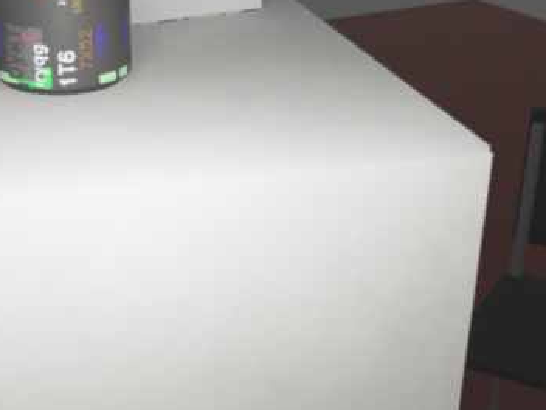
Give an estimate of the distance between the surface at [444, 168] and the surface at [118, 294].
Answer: 14 centimetres
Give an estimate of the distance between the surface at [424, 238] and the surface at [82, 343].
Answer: 15 centimetres
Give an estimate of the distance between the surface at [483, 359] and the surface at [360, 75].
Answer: 173 centimetres
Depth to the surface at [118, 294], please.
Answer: 43 centimetres
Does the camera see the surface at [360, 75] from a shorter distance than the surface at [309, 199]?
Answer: Nope
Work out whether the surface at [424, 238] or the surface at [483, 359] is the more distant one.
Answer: The surface at [483, 359]
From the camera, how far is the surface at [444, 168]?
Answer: 45 centimetres
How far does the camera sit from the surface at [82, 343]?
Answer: 43 centimetres
